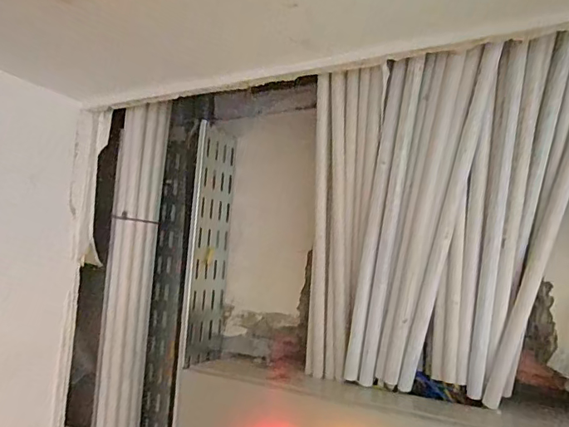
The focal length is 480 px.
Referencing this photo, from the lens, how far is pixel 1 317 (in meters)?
0.732

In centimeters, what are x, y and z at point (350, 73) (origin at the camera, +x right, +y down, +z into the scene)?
(8.9, -19.0, 64.7)

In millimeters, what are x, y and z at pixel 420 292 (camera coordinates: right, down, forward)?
(181, 104, 634)

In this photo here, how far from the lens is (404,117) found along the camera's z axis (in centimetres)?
61.7

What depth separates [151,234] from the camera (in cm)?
86.2

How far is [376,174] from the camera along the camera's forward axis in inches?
25.47

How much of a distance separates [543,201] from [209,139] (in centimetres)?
50.8

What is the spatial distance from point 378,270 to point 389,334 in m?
0.089

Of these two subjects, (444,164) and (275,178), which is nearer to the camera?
(444,164)

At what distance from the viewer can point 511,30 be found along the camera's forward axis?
0.515 meters

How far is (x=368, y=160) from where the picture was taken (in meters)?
0.658

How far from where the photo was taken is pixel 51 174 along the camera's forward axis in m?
0.803

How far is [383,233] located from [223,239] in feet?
1.018

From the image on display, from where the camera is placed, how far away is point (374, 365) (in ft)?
2.218

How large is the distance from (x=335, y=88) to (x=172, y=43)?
0.390m

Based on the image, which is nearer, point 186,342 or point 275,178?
point 186,342

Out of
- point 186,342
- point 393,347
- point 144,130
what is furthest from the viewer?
point 144,130

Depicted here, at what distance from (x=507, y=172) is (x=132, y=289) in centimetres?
62.4

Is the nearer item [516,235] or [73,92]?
[516,235]

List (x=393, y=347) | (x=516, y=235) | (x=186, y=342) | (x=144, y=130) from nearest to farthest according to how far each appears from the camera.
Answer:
(x=516, y=235) < (x=393, y=347) < (x=186, y=342) < (x=144, y=130)

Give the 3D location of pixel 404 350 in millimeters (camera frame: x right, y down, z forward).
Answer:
(164, 187, 647)

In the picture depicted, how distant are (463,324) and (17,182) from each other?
69.9cm

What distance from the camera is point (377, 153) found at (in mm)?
646
